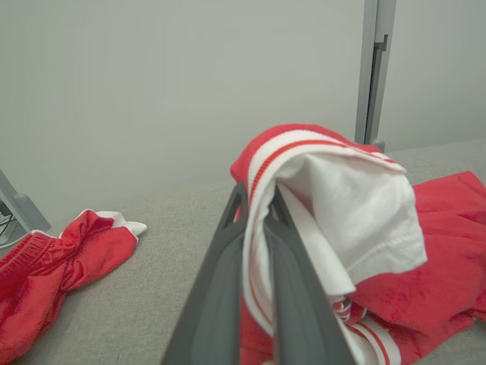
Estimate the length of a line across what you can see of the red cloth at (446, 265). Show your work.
Actual size ≈ 12.6 cm
Endpoints: (419, 185), (467, 327)
Size in the image = √((467 - 419)² + (327 - 185)²) = 150 px
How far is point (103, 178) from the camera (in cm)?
69.4
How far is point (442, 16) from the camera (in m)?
0.536
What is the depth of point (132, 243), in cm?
28.6
